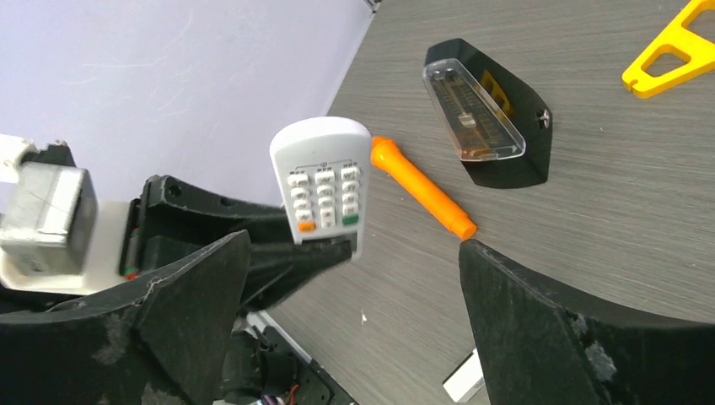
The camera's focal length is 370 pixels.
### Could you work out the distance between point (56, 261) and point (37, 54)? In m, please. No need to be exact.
0.55

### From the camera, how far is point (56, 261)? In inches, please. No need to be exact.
6

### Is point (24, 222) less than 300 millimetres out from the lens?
yes

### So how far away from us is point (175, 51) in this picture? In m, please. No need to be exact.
0.63

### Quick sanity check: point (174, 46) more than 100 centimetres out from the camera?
no

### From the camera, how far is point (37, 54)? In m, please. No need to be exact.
0.52

